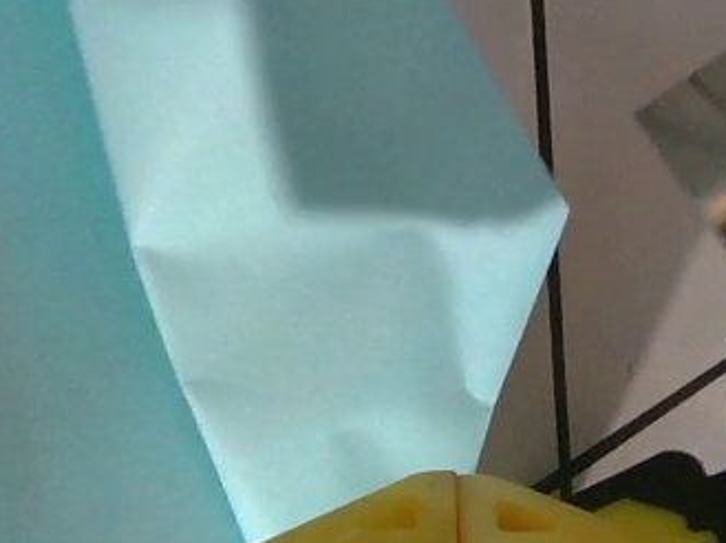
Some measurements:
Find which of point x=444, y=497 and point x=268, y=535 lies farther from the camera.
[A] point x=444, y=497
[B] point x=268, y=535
B
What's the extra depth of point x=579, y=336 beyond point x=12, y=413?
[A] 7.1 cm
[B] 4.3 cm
A
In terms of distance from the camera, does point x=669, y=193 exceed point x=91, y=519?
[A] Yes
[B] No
A
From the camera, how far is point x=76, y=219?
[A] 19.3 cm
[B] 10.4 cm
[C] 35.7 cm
B
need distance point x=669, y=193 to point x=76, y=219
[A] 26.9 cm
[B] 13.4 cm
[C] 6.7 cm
B
